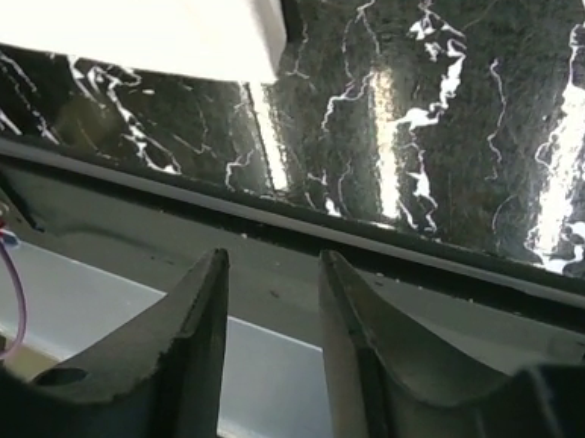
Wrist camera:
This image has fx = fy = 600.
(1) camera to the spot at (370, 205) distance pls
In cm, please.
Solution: From the lens, the spot at (370, 205) is about 28.8 cm away.
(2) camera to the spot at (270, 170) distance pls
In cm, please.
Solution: From the lens, the spot at (270, 170) is about 30.0 cm away.
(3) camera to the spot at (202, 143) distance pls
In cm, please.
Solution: From the lens, the spot at (202, 143) is about 30.7 cm away.
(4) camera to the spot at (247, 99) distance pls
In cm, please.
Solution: From the lens, the spot at (247, 99) is about 26.4 cm away.
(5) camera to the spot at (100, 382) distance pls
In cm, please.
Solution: From the lens, the spot at (100, 382) is about 7.0 cm away.
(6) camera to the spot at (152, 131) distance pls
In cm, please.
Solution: From the lens, the spot at (152, 131) is about 31.8 cm away.
